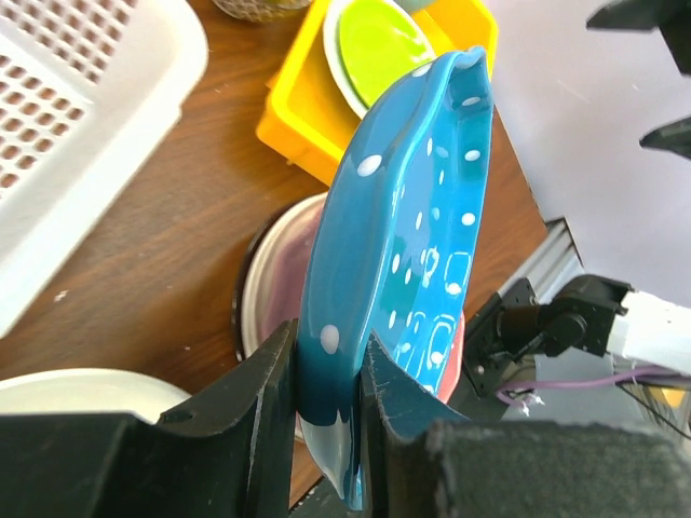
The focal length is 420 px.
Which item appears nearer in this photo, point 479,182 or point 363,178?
point 363,178

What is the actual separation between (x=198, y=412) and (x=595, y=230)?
78.8 cm

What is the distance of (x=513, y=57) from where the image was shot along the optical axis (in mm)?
685

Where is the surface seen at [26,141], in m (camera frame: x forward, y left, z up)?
(0.265, 0.207, 0.077)

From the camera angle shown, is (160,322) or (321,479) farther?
(321,479)

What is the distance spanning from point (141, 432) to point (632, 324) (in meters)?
0.480

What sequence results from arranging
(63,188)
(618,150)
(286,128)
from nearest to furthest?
1. (63,188)
2. (286,128)
3. (618,150)

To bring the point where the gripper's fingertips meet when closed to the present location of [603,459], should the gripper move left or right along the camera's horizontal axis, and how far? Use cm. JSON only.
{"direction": "right", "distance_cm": 2.7}

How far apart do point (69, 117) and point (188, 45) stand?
0.366ft

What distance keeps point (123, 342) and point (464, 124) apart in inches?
10.07

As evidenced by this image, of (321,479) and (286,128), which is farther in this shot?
(321,479)

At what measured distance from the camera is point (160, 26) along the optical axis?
239 mm

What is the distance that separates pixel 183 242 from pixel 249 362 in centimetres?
24.5

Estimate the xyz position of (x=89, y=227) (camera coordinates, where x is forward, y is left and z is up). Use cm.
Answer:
(19.3, 12.2, 1.6)

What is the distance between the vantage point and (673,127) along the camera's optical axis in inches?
8.86

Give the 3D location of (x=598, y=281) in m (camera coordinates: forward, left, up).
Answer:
(0.467, -0.275, -0.021)

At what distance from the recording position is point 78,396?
0.676ft

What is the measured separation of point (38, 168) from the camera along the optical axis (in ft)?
0.874

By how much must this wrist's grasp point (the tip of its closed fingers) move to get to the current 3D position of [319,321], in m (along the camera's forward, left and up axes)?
(-0.039, 0.000, 0.009)

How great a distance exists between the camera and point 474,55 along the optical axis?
0.159 metres

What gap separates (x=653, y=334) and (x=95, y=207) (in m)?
0.474

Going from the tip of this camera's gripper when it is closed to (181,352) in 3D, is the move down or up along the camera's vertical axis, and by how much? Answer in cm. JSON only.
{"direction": "down", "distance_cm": 4.1}

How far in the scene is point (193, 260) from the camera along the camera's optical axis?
0.324 metres

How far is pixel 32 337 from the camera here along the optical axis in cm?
25.3

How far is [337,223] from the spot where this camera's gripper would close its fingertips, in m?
0.051

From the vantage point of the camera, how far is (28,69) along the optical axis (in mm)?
273

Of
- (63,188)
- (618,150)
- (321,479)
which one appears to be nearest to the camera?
(63,188)
